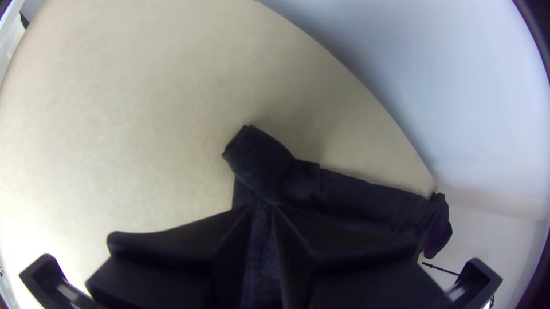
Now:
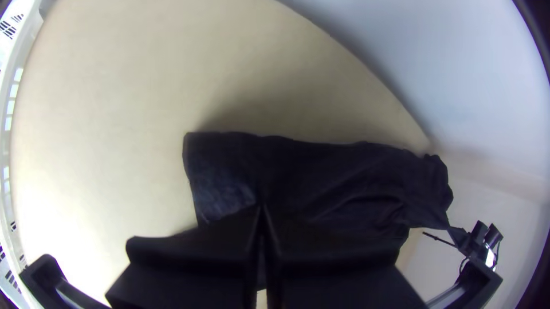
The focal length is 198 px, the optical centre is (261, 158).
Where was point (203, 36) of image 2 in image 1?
[244, 96]
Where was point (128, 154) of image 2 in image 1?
hidden
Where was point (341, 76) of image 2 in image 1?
[379, 141]
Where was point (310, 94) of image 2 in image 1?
[353, 168]
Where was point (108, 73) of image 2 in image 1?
[105, 143]
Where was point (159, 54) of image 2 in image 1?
[182, 120]
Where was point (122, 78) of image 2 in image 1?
[127, 154]
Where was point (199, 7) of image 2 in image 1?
[238, 49]
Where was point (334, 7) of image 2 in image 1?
[368, 52]
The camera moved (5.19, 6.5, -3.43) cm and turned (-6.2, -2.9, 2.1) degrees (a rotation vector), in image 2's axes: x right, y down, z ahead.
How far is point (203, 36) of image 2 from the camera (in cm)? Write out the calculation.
Same point in image 1: (244, 96)
Lens distortion: too large to triangulate
Depth ≈ 16.9 cm
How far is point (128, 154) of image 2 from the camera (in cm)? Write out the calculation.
Same point in image 1: hidden, so can't triangulate
Depth ≈ 15.8 cm
